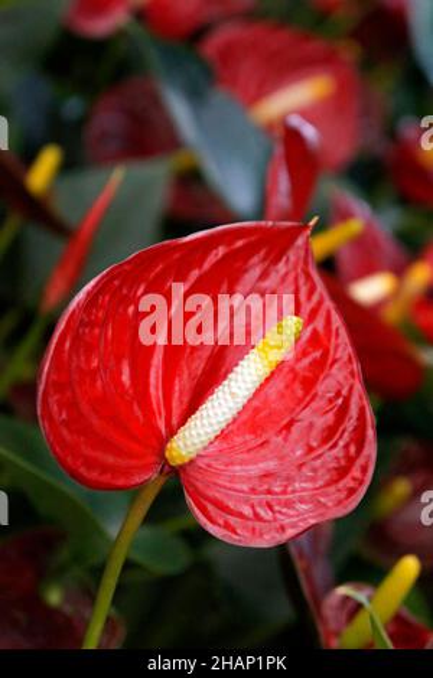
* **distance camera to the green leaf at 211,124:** 78.0 cm
